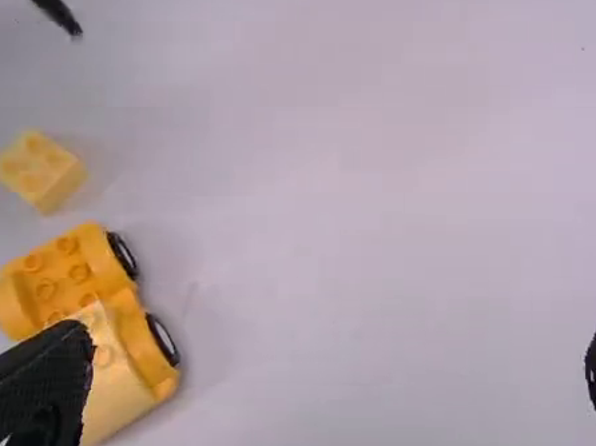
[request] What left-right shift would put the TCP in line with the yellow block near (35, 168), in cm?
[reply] For the yellow block near (35, 168): 16.2 centimeters left.
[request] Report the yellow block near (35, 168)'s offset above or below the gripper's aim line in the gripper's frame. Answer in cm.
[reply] It's 5.3 centimeters down.
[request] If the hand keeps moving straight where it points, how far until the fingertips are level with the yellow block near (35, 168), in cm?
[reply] Still 17.2 centimeters.
